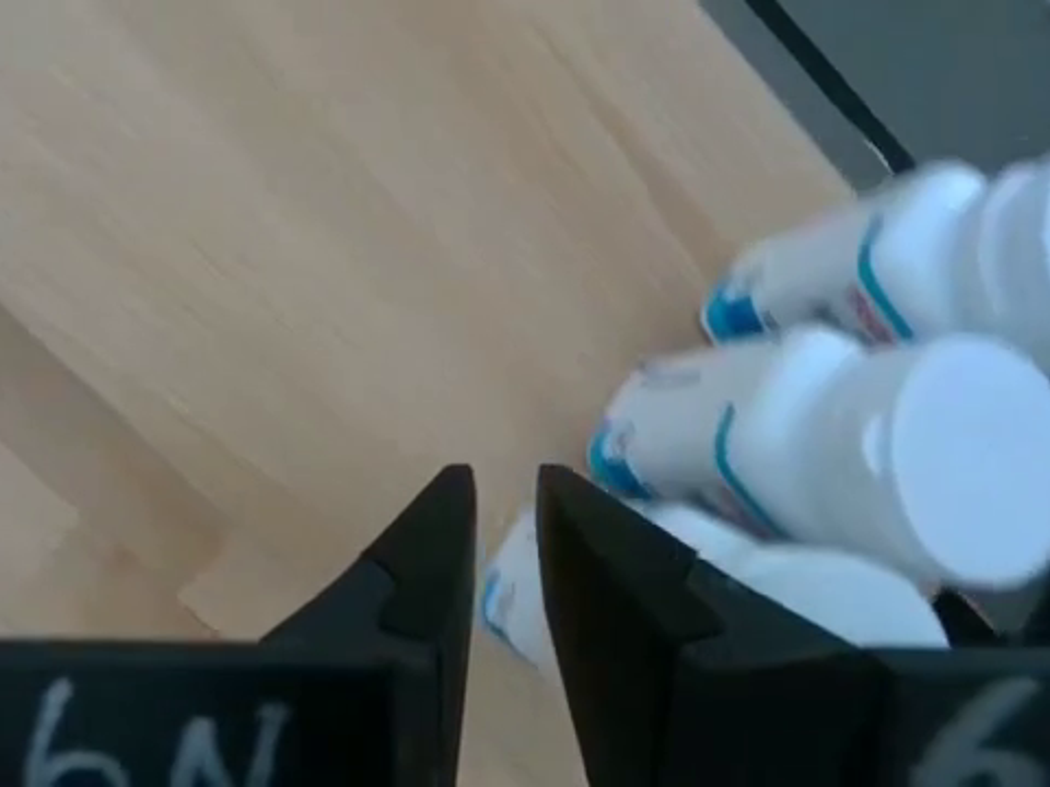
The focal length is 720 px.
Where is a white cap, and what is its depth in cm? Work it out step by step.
Pixel: (946, 488)
Endpoints: (933, 580), (962, 335)
Size in pixels = √((962 - 933)² + (580 - 335)²) = 247 px
Physical size ≈ 3.9 cm
Distance from the camera = focal length · physical size / size in pixels = 720 · 3.9 / 247 = 11.4 cm
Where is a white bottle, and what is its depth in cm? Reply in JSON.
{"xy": [887, 451], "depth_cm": 10.9}
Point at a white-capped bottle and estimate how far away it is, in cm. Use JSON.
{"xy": [838, 589], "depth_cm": 10.5}
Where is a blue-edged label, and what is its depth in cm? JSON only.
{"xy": [611, 471], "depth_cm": 17.2}
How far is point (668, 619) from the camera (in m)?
0.065
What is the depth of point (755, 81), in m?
0.213
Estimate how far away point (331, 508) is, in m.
0.159
